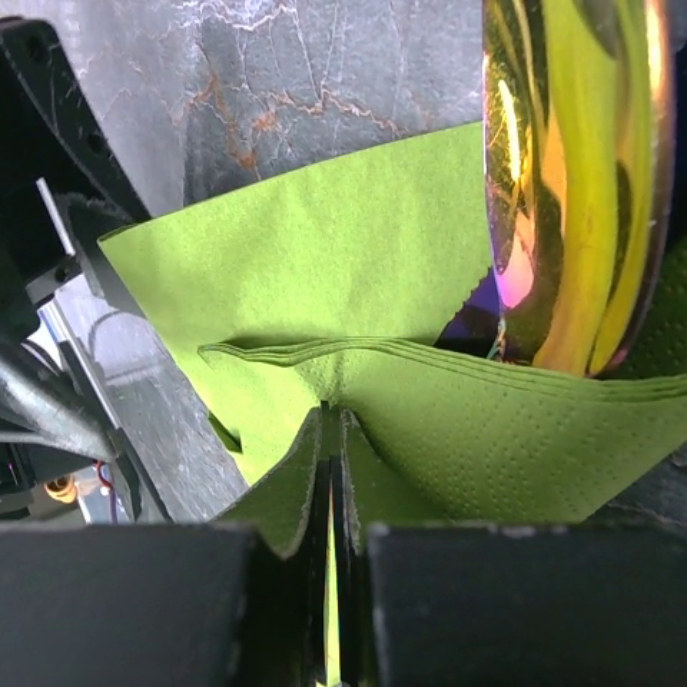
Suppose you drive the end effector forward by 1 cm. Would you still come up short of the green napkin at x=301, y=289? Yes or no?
yes

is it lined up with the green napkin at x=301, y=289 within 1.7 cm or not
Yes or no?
no

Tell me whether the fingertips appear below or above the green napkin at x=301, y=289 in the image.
below

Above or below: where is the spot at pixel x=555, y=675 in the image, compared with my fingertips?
below

